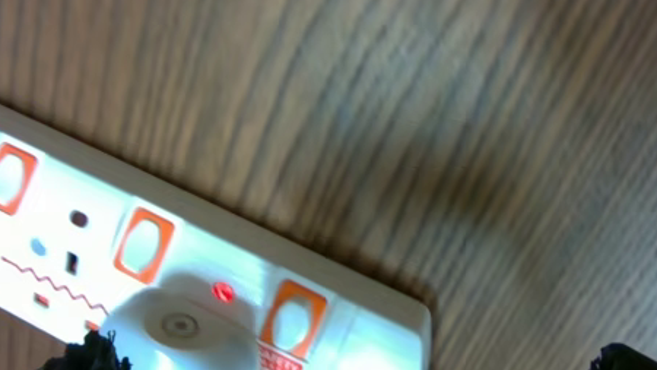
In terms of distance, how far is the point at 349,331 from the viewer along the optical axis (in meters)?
0.141

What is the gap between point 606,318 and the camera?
0.448ft

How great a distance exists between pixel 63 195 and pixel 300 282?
3.35 inches

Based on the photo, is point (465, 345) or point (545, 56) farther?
point (465, 345)

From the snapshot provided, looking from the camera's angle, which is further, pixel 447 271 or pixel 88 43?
pixel 88 43

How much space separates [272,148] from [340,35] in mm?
43

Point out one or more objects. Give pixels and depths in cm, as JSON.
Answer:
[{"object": "red light", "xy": [222, 290], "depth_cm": 15.0}]

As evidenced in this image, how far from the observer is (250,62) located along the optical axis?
0.154 meters

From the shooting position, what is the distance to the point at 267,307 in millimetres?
147

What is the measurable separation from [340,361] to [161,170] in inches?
3.67

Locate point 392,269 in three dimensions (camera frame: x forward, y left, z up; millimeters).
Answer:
(156, -21, -28)

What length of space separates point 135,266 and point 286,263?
0.050 meters

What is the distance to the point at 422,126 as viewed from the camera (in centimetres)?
14.1

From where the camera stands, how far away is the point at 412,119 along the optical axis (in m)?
0.141

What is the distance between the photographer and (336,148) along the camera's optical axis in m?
0.152

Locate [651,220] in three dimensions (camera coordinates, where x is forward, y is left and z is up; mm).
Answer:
(126, -91, -10)

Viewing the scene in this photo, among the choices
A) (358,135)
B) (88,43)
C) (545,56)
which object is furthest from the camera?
(88,43)

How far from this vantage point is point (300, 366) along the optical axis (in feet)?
0.478
